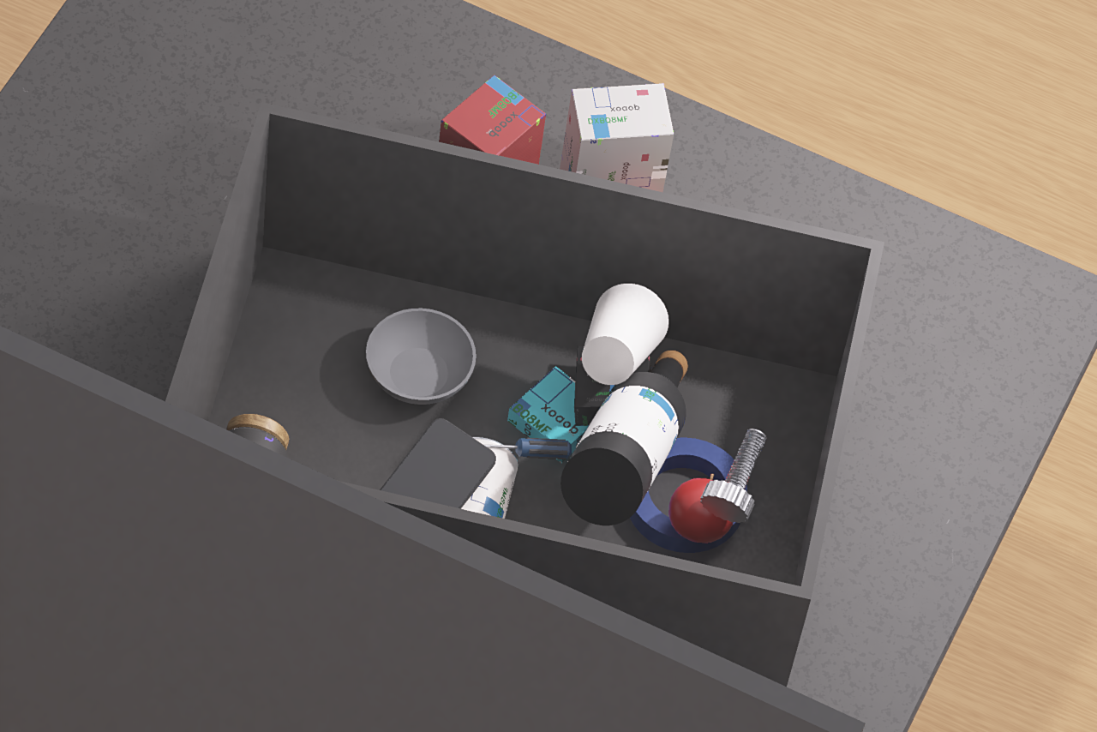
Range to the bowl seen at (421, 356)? 13.1 ft
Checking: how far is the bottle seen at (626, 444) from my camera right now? 12.1 ft
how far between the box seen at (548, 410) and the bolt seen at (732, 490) 0.8 ft
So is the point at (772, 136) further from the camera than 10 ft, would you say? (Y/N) Y
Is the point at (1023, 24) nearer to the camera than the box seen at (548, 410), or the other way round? the box seen at (548, 410)
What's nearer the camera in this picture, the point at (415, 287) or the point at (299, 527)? the point at (299, 527)
